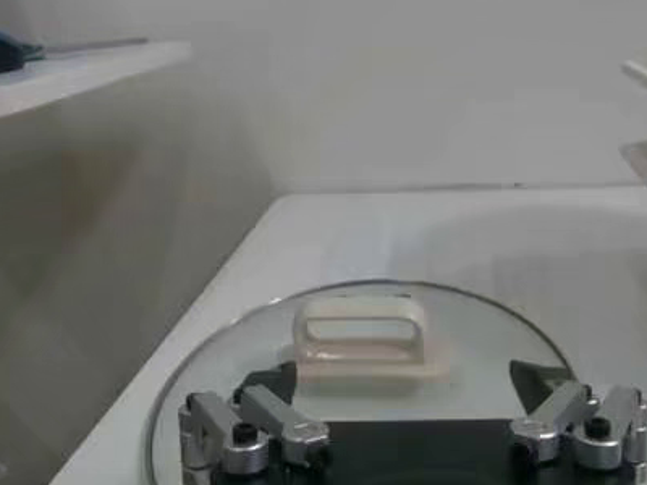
### which is nearer, the surface at (x=107, y=41) or the surface at (x=230, y=275)
surface at (x=230, y=275)

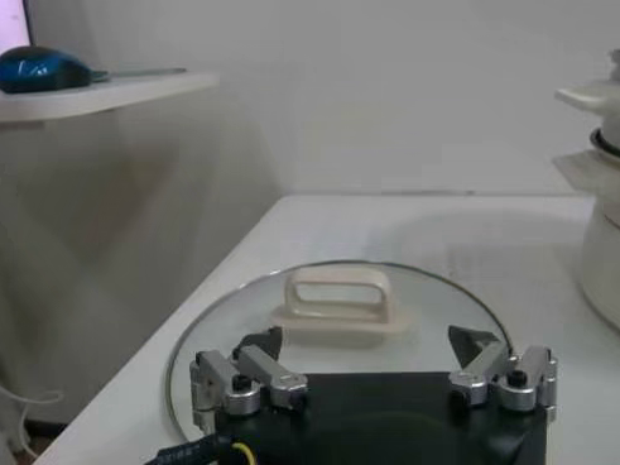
### which is nearer, the surface at (x=211, y=167) or the surface at (x=318, y=19)
surface at (x=318, y=19)

